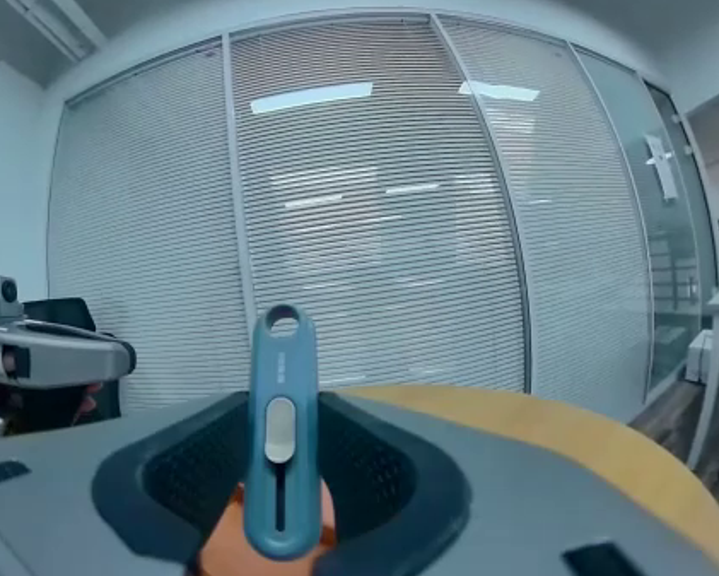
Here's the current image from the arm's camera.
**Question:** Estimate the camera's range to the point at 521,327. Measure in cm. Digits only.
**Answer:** 105.6

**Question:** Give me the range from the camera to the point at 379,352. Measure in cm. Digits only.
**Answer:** 96.1

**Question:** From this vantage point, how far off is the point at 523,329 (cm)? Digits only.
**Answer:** 105.8

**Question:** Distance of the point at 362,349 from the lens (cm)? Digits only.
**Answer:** 95.1

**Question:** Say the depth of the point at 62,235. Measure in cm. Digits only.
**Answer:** 73.1

